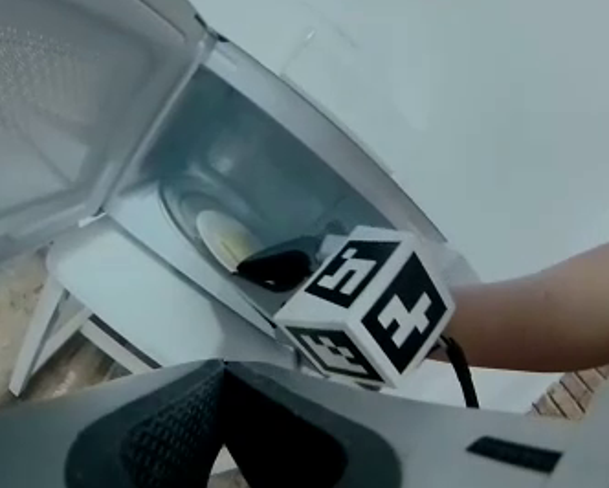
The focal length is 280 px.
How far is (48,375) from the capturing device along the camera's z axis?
0.45 m

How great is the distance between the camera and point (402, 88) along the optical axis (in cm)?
56.2

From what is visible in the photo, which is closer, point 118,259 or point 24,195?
point 24,195

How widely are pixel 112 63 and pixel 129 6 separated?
0.04 metres

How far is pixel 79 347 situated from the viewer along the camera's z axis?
0.55m

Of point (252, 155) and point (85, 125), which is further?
point (252, 155)

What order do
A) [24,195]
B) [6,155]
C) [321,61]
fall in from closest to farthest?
[6,155]
[24,195]
[321,61]

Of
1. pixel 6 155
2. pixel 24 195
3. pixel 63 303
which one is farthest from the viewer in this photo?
pixel 63 303

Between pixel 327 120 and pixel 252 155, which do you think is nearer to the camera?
pixel 327 120

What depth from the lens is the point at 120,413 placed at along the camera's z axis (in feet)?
0.19

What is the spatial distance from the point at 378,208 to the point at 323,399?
243 mm

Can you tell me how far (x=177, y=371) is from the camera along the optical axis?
3.48 inches

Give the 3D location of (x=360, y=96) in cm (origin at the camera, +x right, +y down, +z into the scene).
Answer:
(12.6, -29.6, 54.0)

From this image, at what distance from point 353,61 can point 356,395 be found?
2.024 feet

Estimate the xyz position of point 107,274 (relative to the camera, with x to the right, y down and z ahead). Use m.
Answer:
(-0.203, 0.035, 0.241)

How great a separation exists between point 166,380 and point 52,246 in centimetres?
23.4

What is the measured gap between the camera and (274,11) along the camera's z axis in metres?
0.47

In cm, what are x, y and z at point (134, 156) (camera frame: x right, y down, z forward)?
(-17.5, -9.3, 24.5)

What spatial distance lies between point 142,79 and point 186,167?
31.8cm

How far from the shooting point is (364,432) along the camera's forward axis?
65mm

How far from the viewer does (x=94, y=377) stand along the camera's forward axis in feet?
1.77

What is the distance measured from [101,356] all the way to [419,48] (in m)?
1.08

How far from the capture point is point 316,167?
0.52 m
